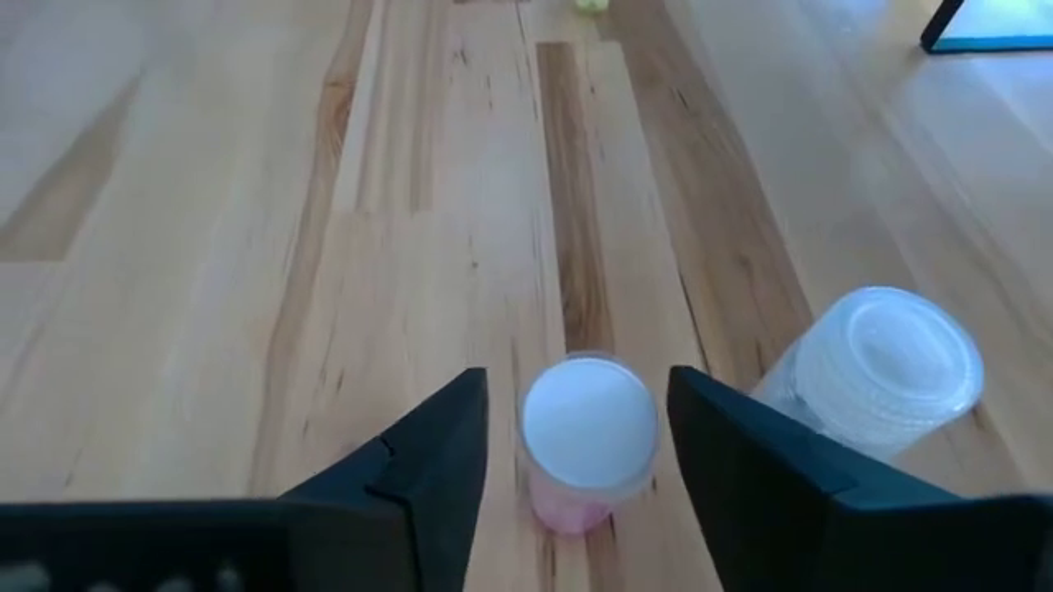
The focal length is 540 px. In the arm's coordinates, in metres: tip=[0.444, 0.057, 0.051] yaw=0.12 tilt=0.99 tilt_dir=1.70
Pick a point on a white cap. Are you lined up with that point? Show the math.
White cap: at (589, 416)
Going straight down, the gripper lands at: (589, 389)
Error right in the picture ≈ -0.001 m
Error up in the picture ≈ -0.008 m
Picture right, in the arm's axes = (cos(yaw), sin(yaw)) = (cos(0.12), sin(0.12)) = (0.993, 0.120)
Picture up, in the arm's axes = (-sin(yaw), cos(yaw)) = (-0.120, 0.993)
Move = error right · picture right + error up · picture up = -0.001 · (0.993, 0.120) + (-0.008) · (-0.120, 0.993) = (0.000, -0.008) m
New position = tip + move = (0.444, 0.057) + (0.000, -0.008) = (0.444, 0.049) m
Distance to move = √(0.000² + (-0.008)²) = 0.008 m
Lined up (within 0.02 m)? 0.008 < 0.02, so yes
